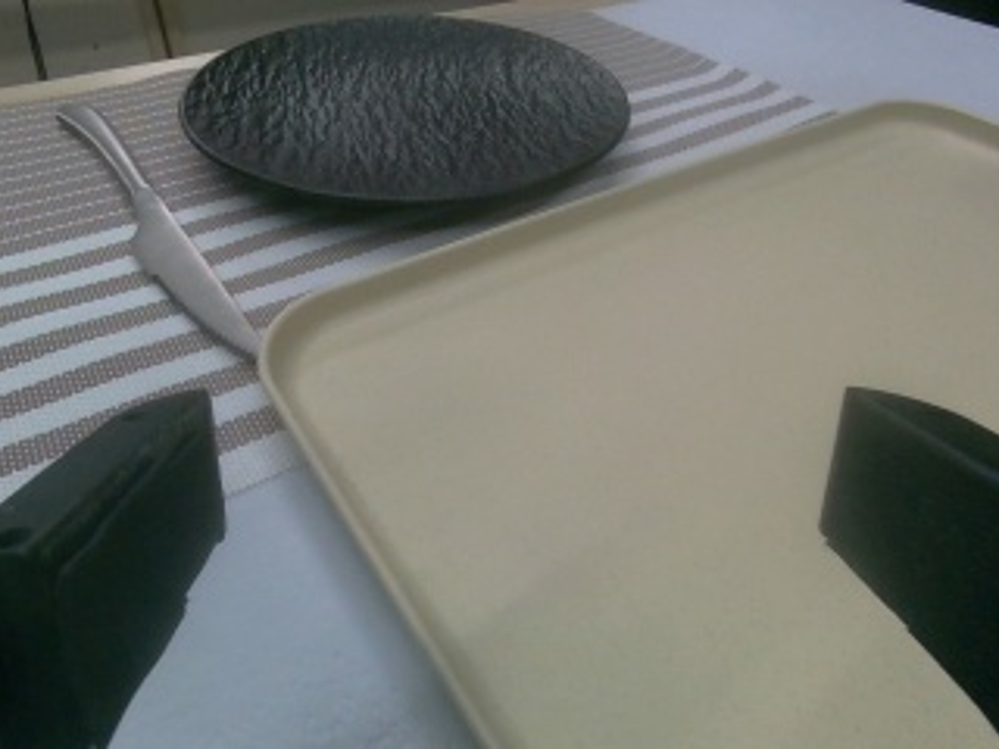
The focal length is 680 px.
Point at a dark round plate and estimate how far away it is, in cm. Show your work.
Position in the image: (388, 107)
Opposite edges: (182, 109), (629, 109)
Size in the image = 629 - 182 = 447 px
True size ≈ 20.3 cm
Depth = focal length · true size / size in the image = 680 · 20.3 / 447 = 30.9 cm
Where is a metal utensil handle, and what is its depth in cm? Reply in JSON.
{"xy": [76, 117], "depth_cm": 32.9}
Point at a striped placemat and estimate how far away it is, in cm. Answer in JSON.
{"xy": [17, 335], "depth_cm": 22.3}
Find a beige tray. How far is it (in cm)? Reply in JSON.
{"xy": [560, 394], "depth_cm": 21.1}
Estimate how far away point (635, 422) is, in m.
0.205
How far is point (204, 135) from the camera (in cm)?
28.4
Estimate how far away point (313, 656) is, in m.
0.154
